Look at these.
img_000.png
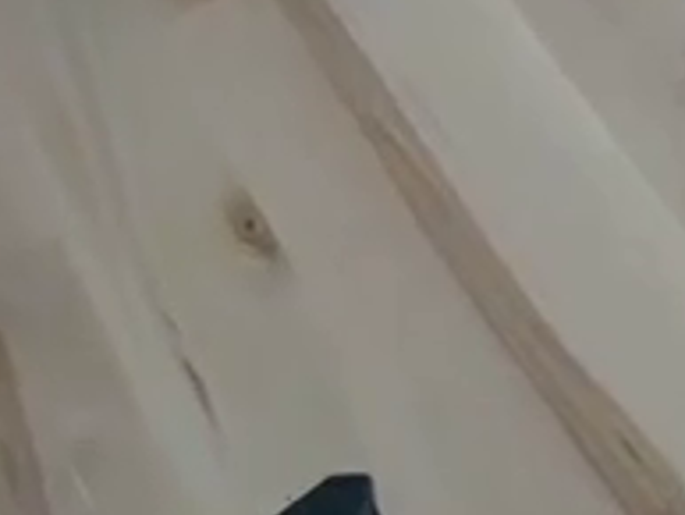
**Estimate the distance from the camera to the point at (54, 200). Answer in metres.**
0.276 m

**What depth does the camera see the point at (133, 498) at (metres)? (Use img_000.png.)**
0.240 m

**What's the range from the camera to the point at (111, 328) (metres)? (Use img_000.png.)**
0.260 m

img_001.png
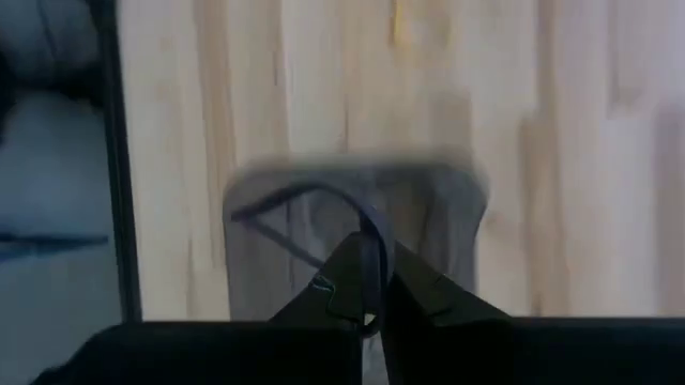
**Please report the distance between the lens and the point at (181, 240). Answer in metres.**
0.291 m

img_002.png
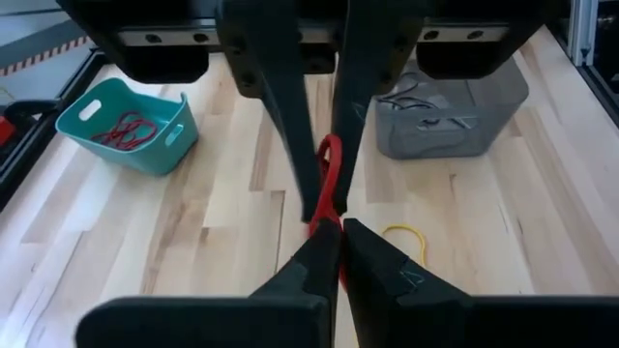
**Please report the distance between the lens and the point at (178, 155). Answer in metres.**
0.381 m

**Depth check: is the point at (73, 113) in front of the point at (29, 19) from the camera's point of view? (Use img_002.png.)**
yep

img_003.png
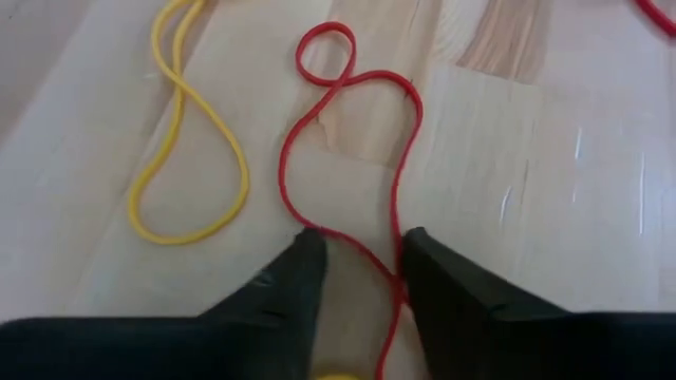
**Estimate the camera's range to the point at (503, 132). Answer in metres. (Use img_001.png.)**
0.242 m

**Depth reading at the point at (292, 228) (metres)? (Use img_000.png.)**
0.273 m

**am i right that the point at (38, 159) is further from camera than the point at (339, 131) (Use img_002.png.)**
yep

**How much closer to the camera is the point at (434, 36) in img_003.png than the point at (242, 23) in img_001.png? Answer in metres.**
0.163 m

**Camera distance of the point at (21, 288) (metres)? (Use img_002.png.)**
0.321 m

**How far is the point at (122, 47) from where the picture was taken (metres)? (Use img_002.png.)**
0.131 m

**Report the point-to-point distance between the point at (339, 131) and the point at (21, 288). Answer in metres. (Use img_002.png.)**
0.395 m

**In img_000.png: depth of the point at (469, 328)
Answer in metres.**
0.260 m

